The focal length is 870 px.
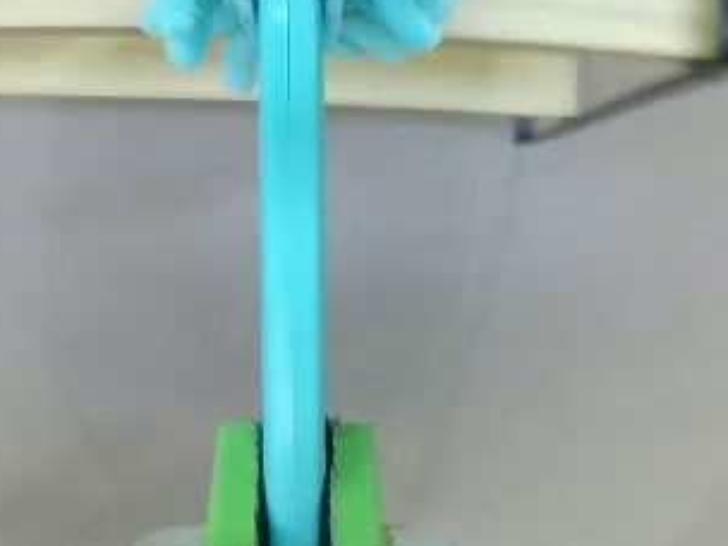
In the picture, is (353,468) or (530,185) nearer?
(353,468)

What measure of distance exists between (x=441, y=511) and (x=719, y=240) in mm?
256

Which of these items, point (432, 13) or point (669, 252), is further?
point (669, 252)

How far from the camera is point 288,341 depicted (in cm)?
12.9

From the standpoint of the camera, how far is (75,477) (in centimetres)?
57.4

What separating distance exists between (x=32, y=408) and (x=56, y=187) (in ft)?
0.508

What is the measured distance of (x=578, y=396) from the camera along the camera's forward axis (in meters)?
0.558

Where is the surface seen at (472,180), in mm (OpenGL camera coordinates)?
(70, 58, -548)

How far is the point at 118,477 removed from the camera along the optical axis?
0.572 metres

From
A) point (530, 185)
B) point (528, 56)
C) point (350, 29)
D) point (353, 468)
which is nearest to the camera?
point (353, 468)

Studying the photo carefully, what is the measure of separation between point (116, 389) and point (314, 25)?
1.575ft

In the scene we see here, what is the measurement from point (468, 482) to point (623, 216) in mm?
201

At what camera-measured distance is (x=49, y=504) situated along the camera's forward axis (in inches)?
22.68

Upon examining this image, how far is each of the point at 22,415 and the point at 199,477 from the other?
13.3 cm

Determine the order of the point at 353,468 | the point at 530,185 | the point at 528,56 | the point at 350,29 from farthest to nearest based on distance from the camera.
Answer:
the point at 530,185 → the point at 528,56 → the point at 350,29 → the point at 353,468

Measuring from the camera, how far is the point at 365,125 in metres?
0.547

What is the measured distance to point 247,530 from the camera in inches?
4.70

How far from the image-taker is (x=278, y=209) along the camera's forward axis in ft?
0.422

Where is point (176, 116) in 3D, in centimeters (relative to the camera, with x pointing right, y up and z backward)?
(-12.1, 10.2, -54.9)

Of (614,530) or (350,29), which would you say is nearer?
(350,29)

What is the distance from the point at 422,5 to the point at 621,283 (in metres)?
0.437

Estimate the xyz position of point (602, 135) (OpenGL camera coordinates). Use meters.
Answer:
(0.155, 0.087, -0.543)

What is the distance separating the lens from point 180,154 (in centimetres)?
55.1
